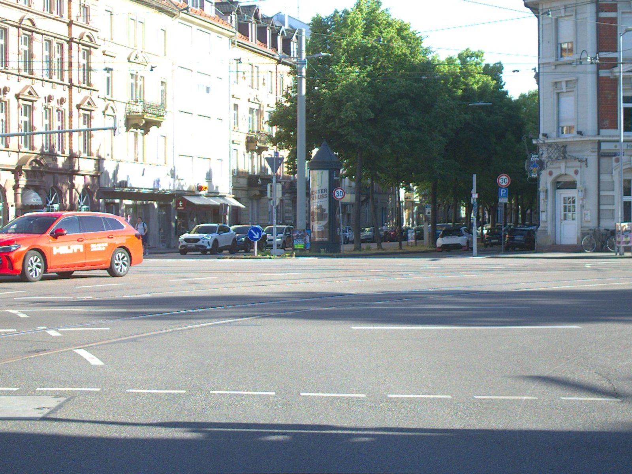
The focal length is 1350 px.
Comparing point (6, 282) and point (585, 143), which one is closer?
point (6, 282)

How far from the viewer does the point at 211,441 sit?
874 cm

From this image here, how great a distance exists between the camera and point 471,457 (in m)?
8.39

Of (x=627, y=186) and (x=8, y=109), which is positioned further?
(x=8, y=109)

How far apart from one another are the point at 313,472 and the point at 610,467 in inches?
71.7

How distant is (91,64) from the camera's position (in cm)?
7405

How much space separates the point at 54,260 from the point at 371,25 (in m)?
42.3

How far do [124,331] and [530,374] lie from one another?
5.57 metres

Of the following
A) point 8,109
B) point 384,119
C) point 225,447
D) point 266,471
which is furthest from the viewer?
point 384,119

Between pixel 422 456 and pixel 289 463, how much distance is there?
868 millimetres

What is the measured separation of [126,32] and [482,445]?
72.1 metres

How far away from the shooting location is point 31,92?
67801mm

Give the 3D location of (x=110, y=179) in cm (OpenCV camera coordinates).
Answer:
(-1164, -320, 7641)

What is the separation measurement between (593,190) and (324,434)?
5014 cm

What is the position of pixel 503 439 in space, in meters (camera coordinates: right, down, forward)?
(1.24, 1.34, 8.99)

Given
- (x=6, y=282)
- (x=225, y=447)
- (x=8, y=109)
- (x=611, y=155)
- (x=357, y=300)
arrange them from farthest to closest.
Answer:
(x=8, y=109), (x=611, y=155), (x=6, y=282), (x=357, y=300), (x=225, y=447)

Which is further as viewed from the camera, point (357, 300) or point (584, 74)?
point (584, 74)

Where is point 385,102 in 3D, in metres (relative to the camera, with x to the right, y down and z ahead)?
(3.56, -6.83, 69.49)

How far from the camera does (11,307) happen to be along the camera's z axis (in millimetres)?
20003

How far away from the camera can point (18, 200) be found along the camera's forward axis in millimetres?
66932

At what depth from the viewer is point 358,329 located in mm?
16858

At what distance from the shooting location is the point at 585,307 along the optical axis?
67.8 feet

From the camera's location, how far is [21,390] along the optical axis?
35.6ft
